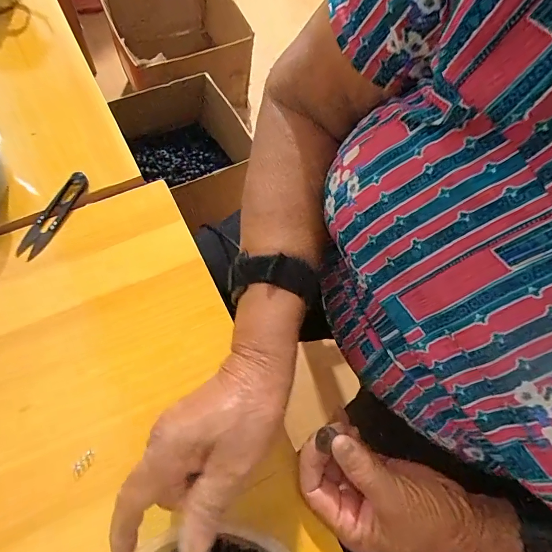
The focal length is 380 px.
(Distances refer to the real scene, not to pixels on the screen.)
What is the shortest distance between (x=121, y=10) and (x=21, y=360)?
973 mm

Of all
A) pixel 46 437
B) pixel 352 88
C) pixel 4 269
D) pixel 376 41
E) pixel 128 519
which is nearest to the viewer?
pixel 376 41

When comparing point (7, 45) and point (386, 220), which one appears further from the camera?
point (7, 45)

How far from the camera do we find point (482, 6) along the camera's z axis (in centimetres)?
15.3

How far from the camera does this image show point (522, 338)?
20.1cm

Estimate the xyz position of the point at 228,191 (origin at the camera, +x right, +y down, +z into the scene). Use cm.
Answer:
(-9.4, -16.0, 71.2)

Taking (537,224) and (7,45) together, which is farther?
(7,45)

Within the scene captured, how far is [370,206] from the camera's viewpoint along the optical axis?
23.1cm

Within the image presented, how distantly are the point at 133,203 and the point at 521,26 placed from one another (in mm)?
331

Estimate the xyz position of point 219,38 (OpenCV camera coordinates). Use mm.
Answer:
(-169, -694, 1081)

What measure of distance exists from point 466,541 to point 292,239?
0.743ft

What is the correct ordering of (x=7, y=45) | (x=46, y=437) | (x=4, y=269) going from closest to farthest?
1. (x=46, y=437)
2. (x=4, y=269)
3. (x=7, y=45)

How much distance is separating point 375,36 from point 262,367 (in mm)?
200

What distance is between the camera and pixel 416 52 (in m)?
0.204

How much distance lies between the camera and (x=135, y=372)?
12.63 inches

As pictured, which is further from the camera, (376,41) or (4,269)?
(4,269)

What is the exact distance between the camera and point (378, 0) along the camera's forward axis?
0.646 ft

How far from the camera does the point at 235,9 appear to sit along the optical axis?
1044 mm

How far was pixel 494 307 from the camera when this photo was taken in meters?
0.205

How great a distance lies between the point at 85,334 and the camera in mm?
324

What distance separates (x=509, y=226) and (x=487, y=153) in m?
0.035

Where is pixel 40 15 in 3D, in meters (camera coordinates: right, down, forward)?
(-0.328, -0.361, 0.485)

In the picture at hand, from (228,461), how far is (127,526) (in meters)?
0.078
